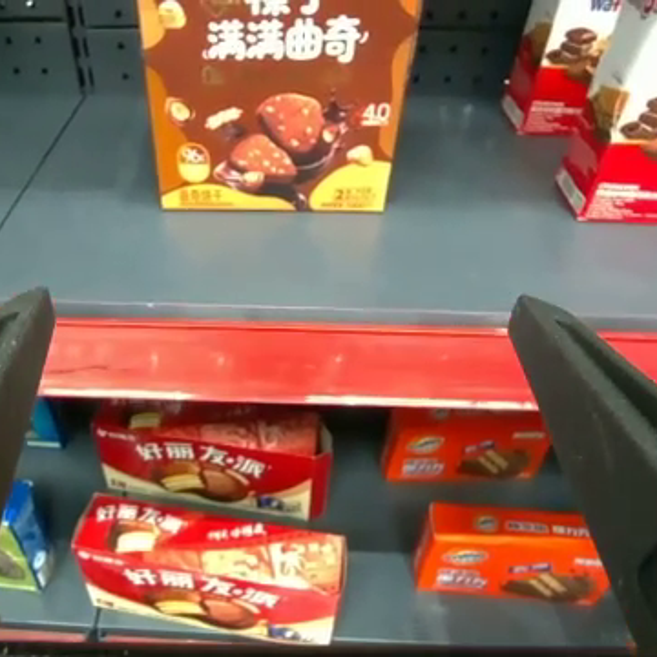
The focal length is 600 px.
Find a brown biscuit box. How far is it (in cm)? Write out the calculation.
Location: (276, 73)
Edges: (150, 105), (402, 105)
Size in the image = 402 − 150 = 252 px
Actual size ≈ 13.3 cm
Distance from the camera = focal length × actual size ÷ size in the image = 600 × 13.3 ÷ 252 = 31.7 cm
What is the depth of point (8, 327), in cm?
10.8
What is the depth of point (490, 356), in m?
0.294
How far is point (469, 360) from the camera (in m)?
0.295
